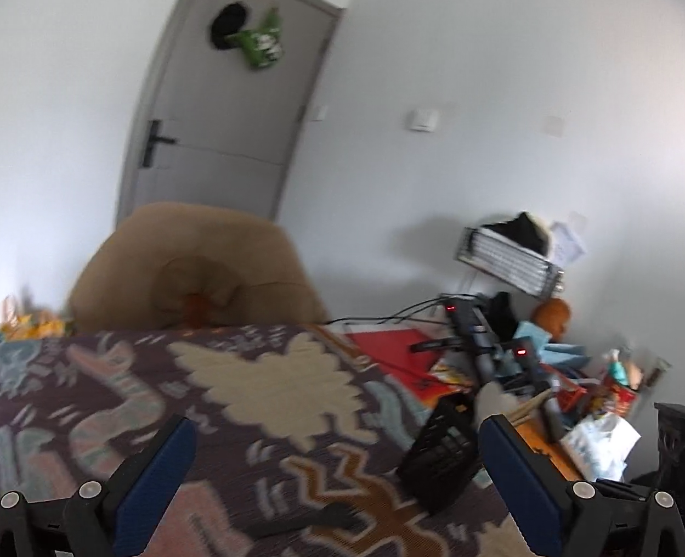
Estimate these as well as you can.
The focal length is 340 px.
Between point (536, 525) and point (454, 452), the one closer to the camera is point (536, 525).
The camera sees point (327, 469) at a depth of 12.3 inches.
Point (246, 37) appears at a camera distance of 46.5 inches.
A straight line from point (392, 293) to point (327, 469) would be 34.5 inches long.
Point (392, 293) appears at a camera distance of 45.6 inches.
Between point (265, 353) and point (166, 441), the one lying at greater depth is point (265, 353).
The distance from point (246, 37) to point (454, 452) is 64.1 inches.
